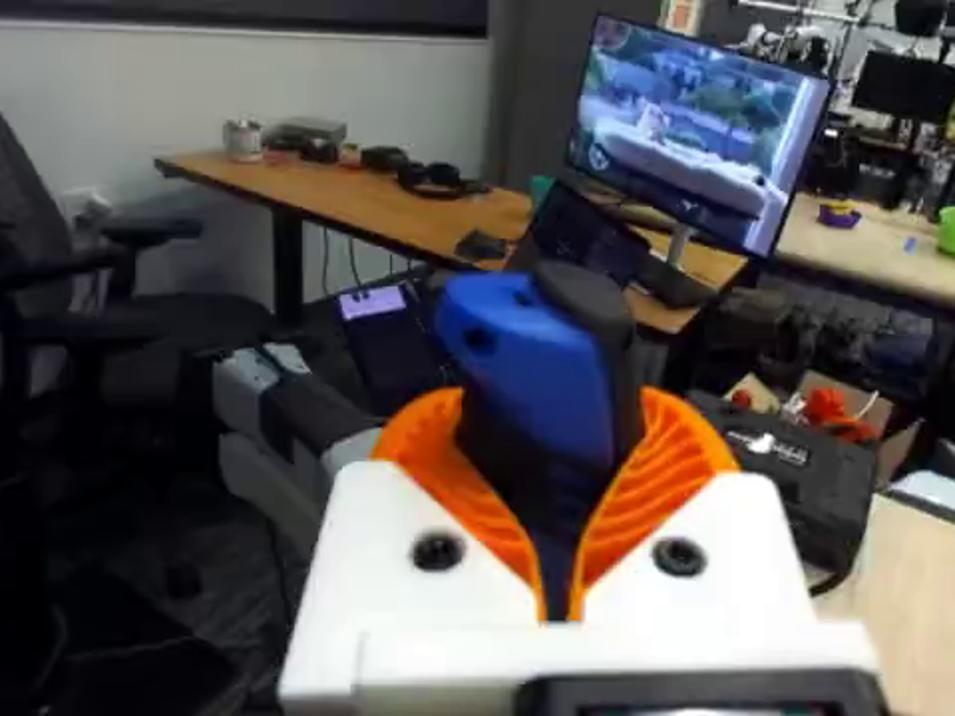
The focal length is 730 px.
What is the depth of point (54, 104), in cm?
196.6
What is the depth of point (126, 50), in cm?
208.2
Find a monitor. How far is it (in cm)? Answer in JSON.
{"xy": [695, 116], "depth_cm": 155.6}
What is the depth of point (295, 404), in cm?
52.1
